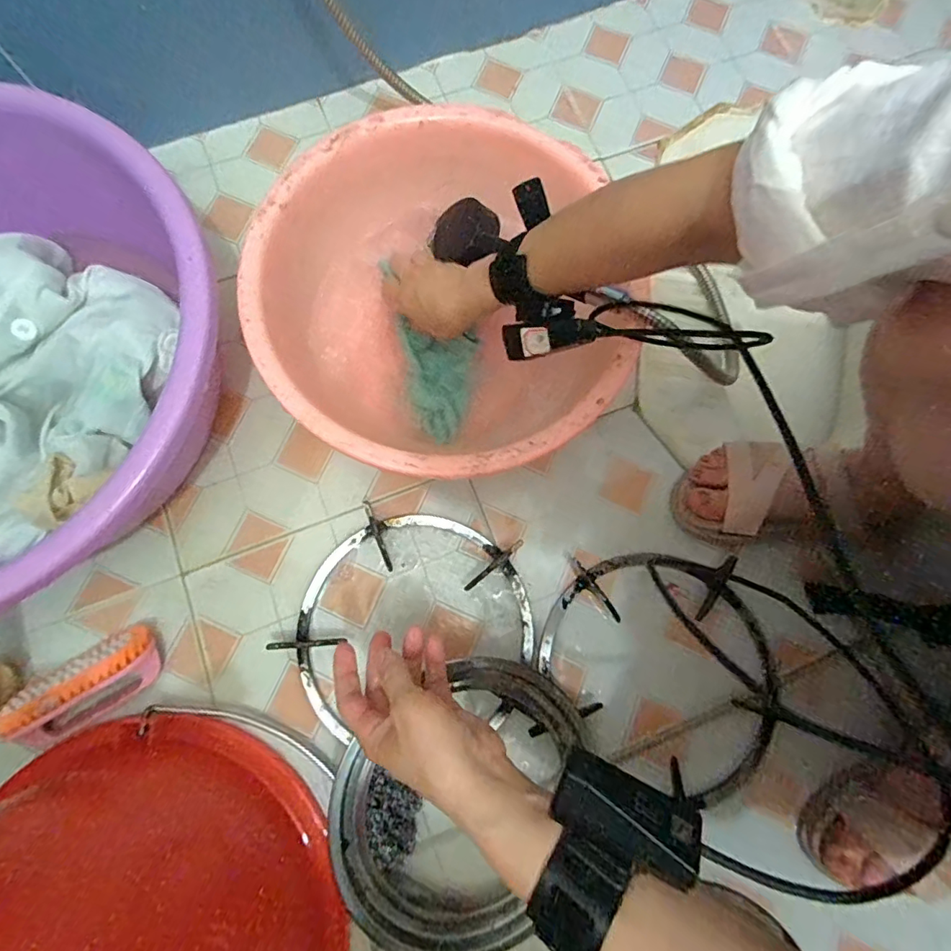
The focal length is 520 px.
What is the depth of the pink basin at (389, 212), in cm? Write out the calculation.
Opposite edges: (247, 350), (639, 350)
Physical size ≈ 39.3 cm
Apparent size = 639 − 247 = 392 px
Distance from the camera = focal length × physical size / apparent size = 520 × 39.3 / 392 = 52.1 cm
